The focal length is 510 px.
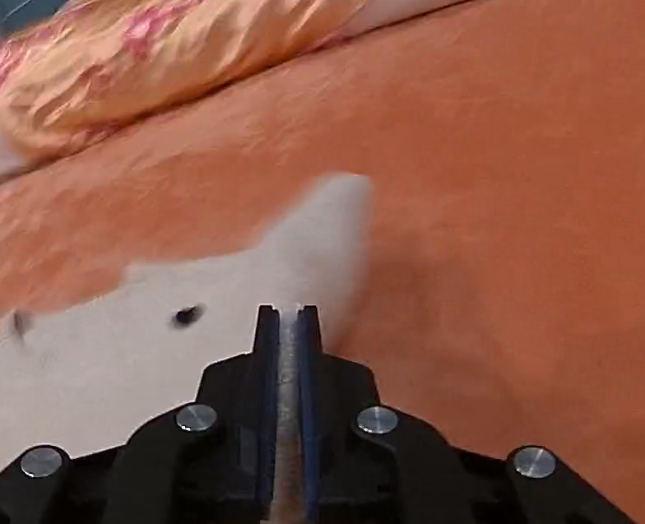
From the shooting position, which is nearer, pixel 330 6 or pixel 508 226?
pixel 508 226

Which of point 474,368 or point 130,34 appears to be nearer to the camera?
point 474,368

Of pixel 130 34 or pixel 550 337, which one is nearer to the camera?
pixel 550 337

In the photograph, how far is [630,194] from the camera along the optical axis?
0.26 meters

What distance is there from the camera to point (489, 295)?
24.8 cm

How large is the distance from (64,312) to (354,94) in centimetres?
35.3

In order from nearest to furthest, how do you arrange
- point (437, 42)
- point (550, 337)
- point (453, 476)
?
point (453, 476) → point (550, 337) → point (437, 42)

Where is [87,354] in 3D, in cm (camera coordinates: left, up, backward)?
(16.0, -6.9, -32.0)

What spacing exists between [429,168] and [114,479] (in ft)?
1.06

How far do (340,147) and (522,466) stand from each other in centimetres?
38.1

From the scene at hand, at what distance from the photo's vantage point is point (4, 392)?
31.9 cm

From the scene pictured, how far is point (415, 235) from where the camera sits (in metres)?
0.31

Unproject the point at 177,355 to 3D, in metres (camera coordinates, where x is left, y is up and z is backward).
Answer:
(0.084, -0.057, -0.287)

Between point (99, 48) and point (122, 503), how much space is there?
798 millimetres

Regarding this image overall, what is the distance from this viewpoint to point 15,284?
0.47 meters

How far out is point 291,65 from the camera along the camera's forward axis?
666mm

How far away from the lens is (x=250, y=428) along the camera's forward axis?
0.277ft

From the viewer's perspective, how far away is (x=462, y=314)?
0.25 metres

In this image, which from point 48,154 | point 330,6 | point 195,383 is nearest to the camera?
point 195,383

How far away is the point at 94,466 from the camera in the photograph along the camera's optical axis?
75mm

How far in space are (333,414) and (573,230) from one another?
0.22 m

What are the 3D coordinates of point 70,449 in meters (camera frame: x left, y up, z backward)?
(0.144, -0.115, -0.257)

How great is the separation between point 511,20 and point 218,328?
0.48 m
